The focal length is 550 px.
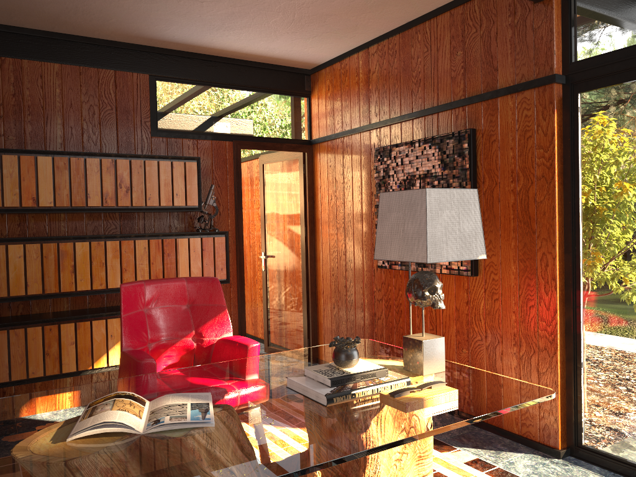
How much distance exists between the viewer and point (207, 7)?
3350 mm

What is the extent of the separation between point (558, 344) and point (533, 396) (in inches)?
42.5

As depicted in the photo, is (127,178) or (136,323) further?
(127,178)

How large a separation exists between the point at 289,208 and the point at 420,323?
1.82m

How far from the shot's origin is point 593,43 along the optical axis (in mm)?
2708

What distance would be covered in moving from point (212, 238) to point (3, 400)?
2133mm

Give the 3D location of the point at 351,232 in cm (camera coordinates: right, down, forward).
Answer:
(27, -5, 436)

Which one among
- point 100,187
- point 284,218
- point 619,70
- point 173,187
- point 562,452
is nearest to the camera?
point 619,70

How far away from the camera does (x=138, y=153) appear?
13.2ft

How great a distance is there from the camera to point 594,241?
2740 millimetres

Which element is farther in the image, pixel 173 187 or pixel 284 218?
pixel 284 218

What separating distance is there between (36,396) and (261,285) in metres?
3.77

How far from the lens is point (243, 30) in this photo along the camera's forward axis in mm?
3774

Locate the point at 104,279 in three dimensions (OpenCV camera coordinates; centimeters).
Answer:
(-140, 27, 361)

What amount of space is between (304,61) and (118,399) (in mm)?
3413

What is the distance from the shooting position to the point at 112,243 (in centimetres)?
364

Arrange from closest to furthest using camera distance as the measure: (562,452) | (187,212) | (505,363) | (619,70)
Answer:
(619,70) → (562,452) → (505,363) → (187,212)

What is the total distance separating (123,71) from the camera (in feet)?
13.0

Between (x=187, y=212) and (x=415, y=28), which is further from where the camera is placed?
(x=187, y=212)

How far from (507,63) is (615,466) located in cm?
214

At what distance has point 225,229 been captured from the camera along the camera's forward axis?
14.4 feet

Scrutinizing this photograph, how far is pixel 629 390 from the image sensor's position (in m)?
2.62

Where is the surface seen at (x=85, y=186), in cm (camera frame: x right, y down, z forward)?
(-151, -34, 357)
